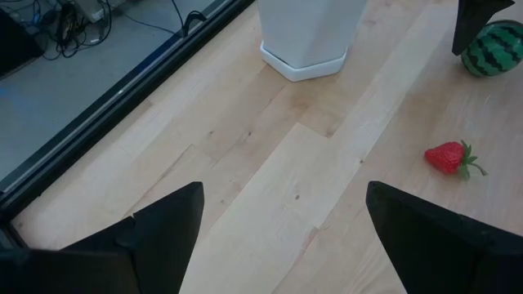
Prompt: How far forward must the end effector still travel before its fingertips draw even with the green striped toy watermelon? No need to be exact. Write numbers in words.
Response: twenty-three centimetres

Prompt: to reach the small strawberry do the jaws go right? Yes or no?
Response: yes

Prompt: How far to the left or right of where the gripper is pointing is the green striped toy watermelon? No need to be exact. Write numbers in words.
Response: right by twenty-six centimetres

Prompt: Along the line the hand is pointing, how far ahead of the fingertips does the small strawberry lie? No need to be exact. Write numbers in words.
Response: sixteen centimetres

